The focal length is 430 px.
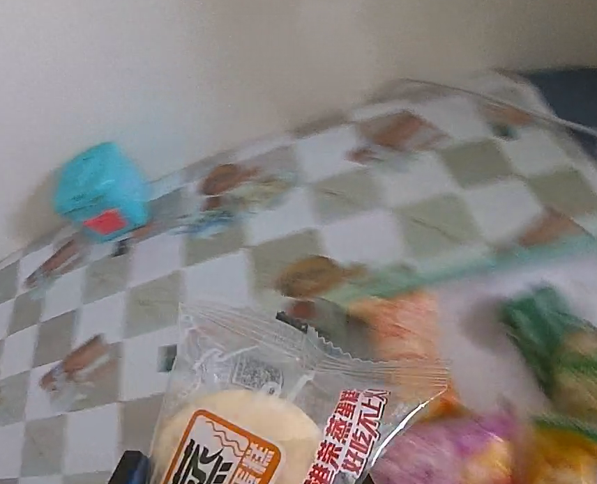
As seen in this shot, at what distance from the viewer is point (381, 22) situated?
1.346 feet

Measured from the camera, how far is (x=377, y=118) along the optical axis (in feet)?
1.467

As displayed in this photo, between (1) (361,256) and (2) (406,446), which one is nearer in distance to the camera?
(2) (406,446)

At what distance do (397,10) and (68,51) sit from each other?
334 mm

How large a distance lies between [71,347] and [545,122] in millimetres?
552

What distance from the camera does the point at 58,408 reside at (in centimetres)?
34.2

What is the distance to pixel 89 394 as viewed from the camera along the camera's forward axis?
34.3 centimetres

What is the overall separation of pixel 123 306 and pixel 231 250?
12.2cm

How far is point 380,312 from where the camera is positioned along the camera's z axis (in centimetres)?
27.1

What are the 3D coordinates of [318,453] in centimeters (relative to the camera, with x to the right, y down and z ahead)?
(0.5, 4.7, 8.8)

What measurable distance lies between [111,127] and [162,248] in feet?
0.517

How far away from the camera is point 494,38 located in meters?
0.428

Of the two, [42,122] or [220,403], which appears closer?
[220,403]

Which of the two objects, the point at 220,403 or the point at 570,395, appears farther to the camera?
the point at 570,395

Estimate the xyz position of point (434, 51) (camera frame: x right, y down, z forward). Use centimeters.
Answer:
(15.7, -22.3, 44.0)

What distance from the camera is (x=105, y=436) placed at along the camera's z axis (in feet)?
1.018

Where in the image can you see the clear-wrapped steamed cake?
(236,480)

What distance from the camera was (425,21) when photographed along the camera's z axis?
16.25 inches
